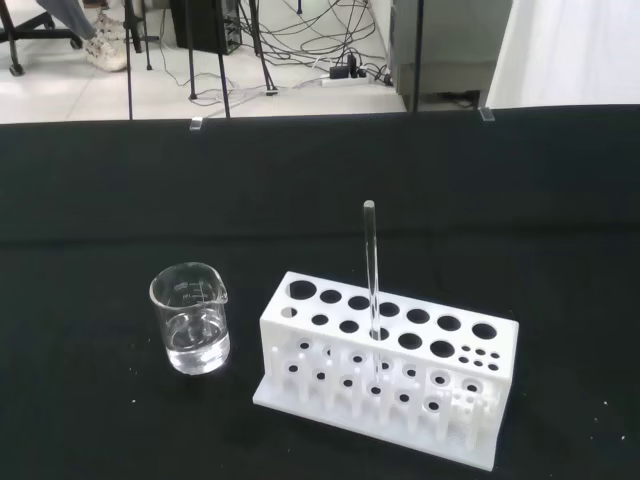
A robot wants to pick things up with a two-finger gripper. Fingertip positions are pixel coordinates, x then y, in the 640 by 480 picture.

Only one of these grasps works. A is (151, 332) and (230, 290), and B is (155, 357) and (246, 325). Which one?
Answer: A

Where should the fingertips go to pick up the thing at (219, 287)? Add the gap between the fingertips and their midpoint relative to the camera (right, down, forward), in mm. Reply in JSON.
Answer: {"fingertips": [[144, 315], [234, 294]], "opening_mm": 89, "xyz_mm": [-131, 64, 605]}

